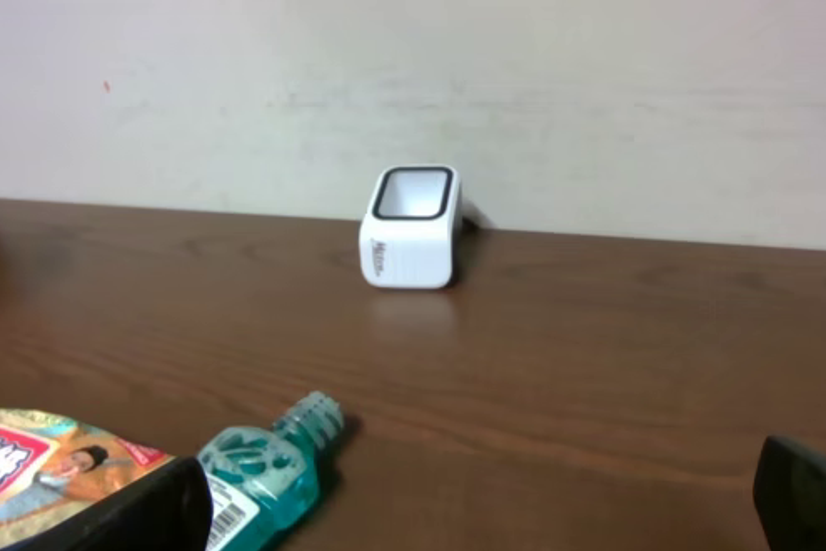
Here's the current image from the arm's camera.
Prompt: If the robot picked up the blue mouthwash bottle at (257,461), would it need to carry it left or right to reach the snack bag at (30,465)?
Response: left

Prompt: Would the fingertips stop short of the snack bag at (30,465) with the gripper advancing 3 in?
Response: yes

